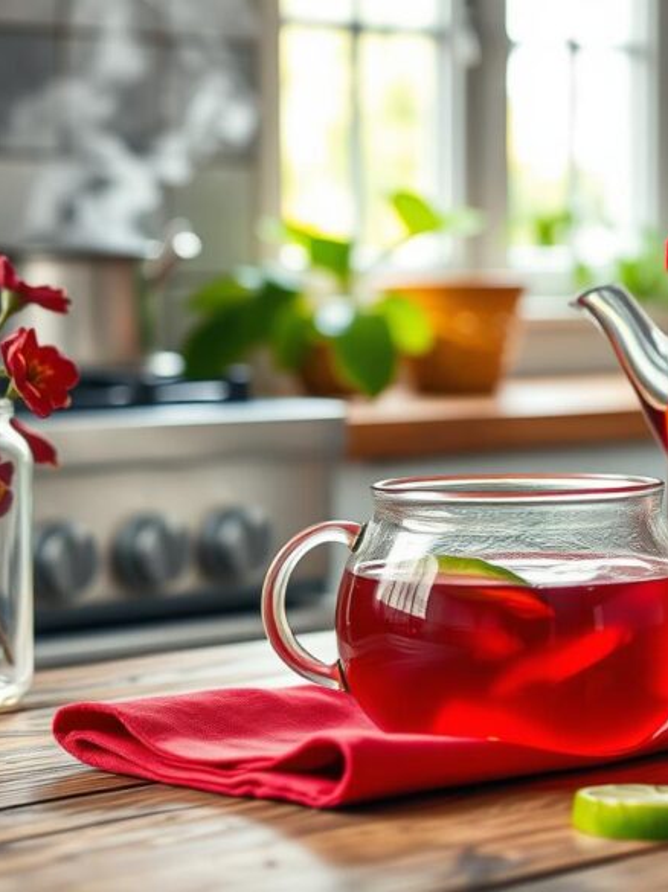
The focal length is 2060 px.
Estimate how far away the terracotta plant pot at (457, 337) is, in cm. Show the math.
Edge pixels: (388, 290), (523, 290)
True size: about 18.1 cm
Apparent size = 523 - 388 = 135 px
Distance from the camera = focal length * true size / apparent size = 2060 * 18.1 / 135 = 276.2 cm
